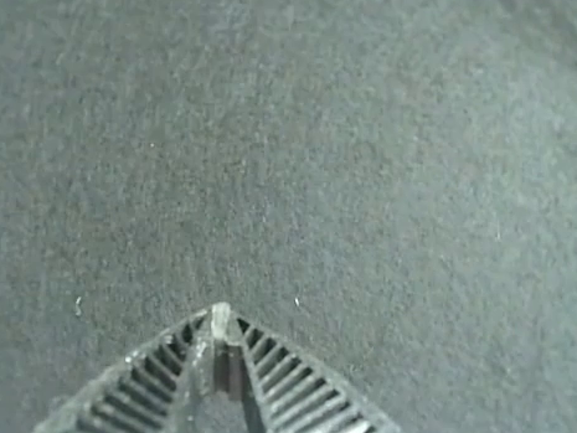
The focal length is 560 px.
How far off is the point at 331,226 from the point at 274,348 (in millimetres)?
60

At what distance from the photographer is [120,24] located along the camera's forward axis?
6.95 inches

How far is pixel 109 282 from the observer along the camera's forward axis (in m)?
0.154

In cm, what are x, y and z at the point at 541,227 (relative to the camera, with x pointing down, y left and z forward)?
(0.3, -7.3, 16.5)

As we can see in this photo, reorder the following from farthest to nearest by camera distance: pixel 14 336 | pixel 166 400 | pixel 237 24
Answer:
pixel 237 24 > pixel 14 336 > pixel 166 400

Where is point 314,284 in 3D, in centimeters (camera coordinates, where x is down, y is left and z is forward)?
(1.9, -0.7, 15.7)

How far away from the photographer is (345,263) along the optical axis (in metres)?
0.159

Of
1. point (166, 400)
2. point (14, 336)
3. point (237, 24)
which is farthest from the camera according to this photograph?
point (237, 24)

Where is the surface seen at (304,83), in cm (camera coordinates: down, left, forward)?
(-4.1, -0.5, 17.4)

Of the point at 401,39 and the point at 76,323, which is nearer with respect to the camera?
the point at 76,323

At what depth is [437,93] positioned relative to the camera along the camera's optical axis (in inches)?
6.92

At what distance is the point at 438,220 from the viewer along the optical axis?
164 mm

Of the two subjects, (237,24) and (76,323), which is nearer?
(76,323)

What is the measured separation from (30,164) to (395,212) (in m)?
0.106

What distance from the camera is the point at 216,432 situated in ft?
0.472

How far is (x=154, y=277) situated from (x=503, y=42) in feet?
0.426

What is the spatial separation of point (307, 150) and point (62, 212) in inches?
2.86

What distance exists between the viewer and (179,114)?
0.169 meters

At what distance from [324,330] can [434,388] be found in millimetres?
33

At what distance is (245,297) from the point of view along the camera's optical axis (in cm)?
15.5

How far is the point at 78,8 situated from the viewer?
6.98 inches

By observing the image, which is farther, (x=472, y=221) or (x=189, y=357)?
(x=472, y=221)

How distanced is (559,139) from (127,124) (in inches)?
5.11
